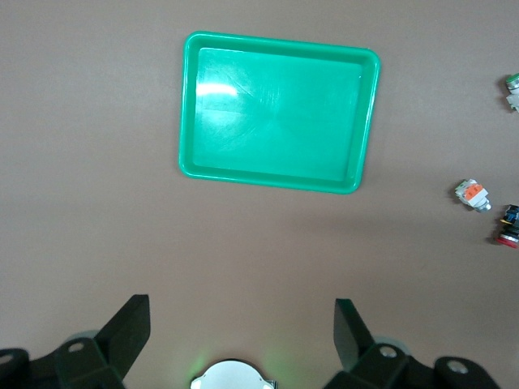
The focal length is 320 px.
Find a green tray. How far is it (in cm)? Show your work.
Pixel: (276, 113)
Opposite edges: (181, 103), (369, 122)
Apparent size = √((369 - 181)² + (122 - 103)²) = 189 px
Actual size ≈ 33.3 cm
Distance from the camera = focal length · actual size / apparent size = 320 · 33.3 / 189 = 56.4 cm
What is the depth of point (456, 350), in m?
0.683
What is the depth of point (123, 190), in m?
0.614
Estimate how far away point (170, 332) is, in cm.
68.6
